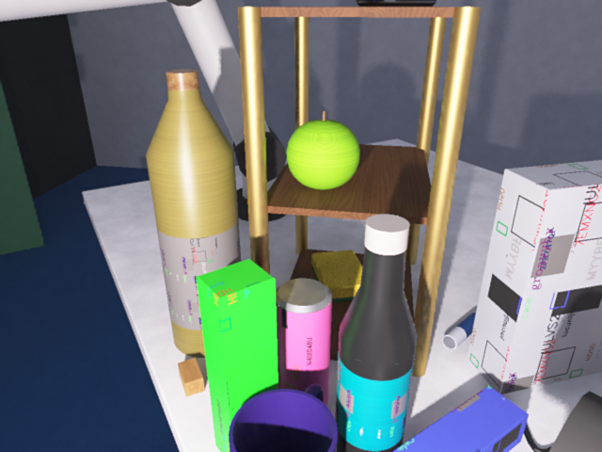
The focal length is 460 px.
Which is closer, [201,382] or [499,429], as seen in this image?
[499,429]

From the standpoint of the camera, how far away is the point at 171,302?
51.5 cm

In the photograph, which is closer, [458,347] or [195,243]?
[195,243]

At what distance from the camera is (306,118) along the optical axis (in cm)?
65.7

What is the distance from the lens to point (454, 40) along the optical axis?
1.184ft

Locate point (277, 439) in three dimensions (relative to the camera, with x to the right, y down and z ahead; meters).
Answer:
(-0.020, 0.182, 0.392)

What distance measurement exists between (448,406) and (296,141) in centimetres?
31.0

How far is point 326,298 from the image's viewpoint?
1.339ft

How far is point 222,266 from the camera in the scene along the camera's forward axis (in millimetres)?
491

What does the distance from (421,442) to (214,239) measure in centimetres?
26.8

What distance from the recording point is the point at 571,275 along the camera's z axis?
0.432 metres

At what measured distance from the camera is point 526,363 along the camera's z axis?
46.9 cm

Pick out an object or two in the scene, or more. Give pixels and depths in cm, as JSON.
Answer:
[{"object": "block", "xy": [191, 377], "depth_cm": 47.9}, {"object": "can", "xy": [304, 334], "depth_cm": 40.4}, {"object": "box", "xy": [237, 339], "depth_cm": 34.3}, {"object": "battery", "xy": [459, 332], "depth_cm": 54.5}]

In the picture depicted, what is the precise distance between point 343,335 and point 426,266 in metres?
0.139

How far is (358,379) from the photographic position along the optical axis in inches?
13.71

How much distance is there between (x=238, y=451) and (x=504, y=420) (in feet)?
0.767

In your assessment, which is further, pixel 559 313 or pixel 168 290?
pixel 168 290

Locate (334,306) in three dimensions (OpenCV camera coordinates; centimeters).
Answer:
(4.4, 10.7, 61.1)
